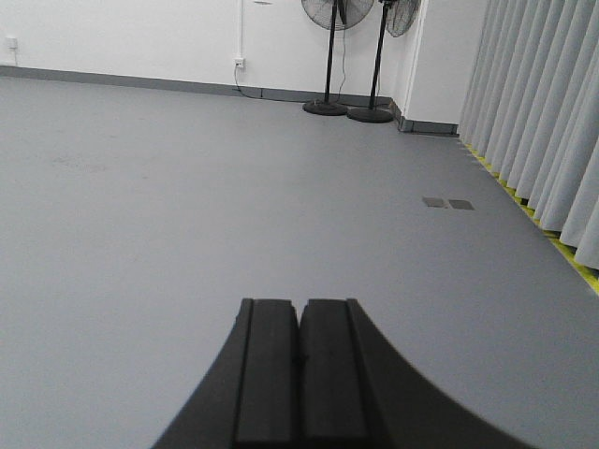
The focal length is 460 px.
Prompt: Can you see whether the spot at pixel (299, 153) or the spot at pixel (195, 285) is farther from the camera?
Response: The spot at pixel (299, 153)

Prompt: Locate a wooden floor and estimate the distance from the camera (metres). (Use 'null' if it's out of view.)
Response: null

